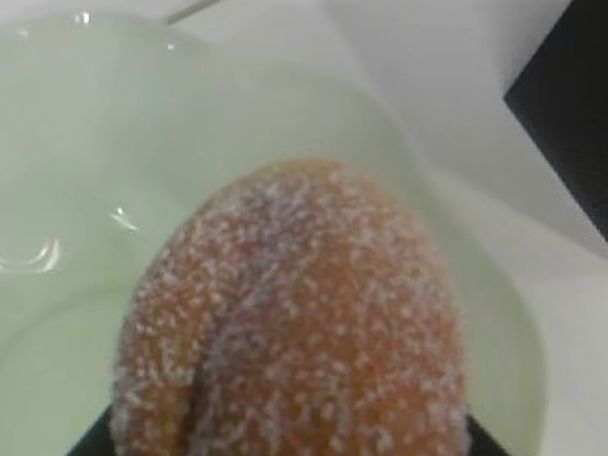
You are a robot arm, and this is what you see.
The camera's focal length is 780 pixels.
**Let me know the depth of pixel x=210, y=301. Measure in mm. Tell me briefly.**
That's 101 mm.

**I'm wondering how far pixel x=219, y=221 is from the bread seen at x=294, y=353. Measure in mm. Tell me briefly.**
Roughly 25 mm in a straight line.

**need distance pixel x=504, y=8 to pixel x=315, y=24
Measure in mm. Tell me briefly.**
They're about 65 mm apart.

**Compute the depth of the bread seen at x=294, y=353 in camera coordinates. Measure in mm. Tell me briefly.**
92 mm, roughly.

**What is the distance between the camera and pixel x=315, y=24 (mm)? Tell me briefly.**
271 mm, roughly.

**I'd like to know how much farther pixel x=370, y=18 is than pixel x=291, y=301 from where the camera is. Measure in mm. Tell me briefly.**
177 mm behind.

**Has pixel x=270, y=100 got more than 300 mm of space between it and the camera? (Y/N)**
N

